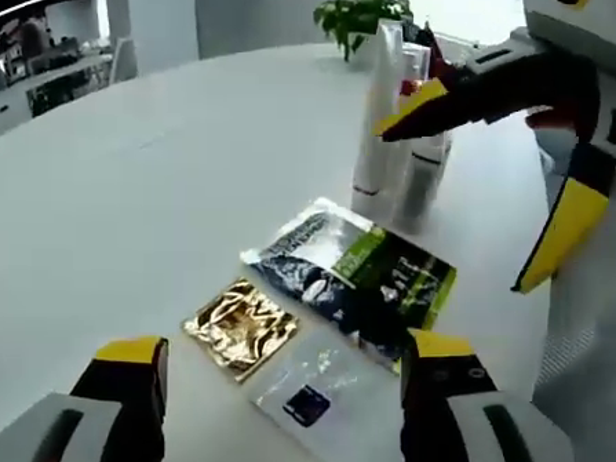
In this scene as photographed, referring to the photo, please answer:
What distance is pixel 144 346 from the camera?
0.088 metres

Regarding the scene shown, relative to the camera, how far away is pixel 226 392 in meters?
0.162

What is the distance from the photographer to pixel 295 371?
0.583ft

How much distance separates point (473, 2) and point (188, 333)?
2.592m

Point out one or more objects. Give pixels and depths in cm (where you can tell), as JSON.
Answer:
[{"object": "gold foil sachet", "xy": [240, 327], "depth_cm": 19.8}, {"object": "round white table", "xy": [102, 203], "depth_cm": 28.4}, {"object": "potted plant", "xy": [368, 7], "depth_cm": 72.5}, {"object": "small clear sachet", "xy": [305, 396]}]

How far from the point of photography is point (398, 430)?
0.148 meters

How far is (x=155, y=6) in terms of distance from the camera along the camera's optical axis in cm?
178.9

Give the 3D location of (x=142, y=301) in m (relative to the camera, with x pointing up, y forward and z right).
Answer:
(-0.060, 0.203, -0.130)

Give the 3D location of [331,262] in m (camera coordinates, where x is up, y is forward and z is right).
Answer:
(-0.027, 0.246, 0.020)

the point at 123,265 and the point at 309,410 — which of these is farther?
the point at 123,265

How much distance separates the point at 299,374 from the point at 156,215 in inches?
8.46

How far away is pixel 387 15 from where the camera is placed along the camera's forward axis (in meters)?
0.726

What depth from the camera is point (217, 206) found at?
29.5 centimetres

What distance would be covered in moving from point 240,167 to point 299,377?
10.43 inches

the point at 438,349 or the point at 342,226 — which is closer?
the point at 438,349

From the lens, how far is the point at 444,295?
227 millimetres

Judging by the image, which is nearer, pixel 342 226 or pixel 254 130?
pixel 342 226

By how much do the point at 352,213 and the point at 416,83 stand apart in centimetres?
14.7
